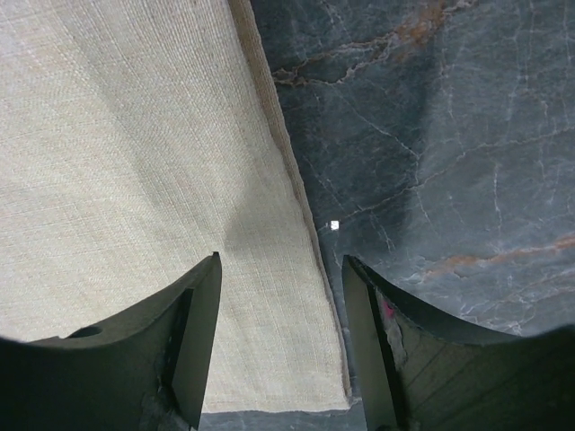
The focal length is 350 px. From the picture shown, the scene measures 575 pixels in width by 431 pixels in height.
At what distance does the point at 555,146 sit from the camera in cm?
12.8

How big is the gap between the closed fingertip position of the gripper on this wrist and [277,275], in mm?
21

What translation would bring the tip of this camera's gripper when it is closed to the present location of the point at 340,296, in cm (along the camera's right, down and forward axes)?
(2.9, 1.9, 2.4)

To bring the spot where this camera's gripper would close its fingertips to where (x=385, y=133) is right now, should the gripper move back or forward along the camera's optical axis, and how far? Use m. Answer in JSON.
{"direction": "back", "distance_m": 0.019}

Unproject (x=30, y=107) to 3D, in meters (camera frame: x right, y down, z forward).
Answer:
(-0.098, -0.042, 0.134)

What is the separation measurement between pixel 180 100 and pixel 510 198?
13.5 cm

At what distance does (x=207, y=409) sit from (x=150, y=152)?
7.06 inches

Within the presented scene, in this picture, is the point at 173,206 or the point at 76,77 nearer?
the point at 76,77

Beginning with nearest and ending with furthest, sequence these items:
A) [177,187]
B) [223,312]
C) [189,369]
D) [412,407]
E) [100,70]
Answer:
[412,407]
[189,369]
[100,70]
[177,187]
[223,312]

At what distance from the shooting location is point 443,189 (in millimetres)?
140

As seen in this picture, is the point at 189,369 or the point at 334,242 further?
the point at 334,242

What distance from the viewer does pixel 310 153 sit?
13.6cm

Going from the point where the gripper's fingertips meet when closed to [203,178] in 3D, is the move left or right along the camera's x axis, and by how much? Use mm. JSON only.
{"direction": "left", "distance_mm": 32}

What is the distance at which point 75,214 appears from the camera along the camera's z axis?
15.8 centimetres

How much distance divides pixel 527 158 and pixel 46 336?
26.1 cm

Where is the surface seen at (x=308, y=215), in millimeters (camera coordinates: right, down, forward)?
(10, -1, 150)

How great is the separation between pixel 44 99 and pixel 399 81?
0.431 feet

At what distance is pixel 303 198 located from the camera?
0.480 ft

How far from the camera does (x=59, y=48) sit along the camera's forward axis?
122mm

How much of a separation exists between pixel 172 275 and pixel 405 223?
11.2cm

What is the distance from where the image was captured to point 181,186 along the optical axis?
147mm

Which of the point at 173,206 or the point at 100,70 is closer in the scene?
the point at 100,70

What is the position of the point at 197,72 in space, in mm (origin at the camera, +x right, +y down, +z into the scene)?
(-31, -51, 123)

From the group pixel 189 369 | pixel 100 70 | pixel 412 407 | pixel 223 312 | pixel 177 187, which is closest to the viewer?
pixel 412 407

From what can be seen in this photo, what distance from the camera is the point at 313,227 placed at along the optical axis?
153 millimetres

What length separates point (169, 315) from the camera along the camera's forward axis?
88 millimetres

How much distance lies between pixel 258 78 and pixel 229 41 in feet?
0.049
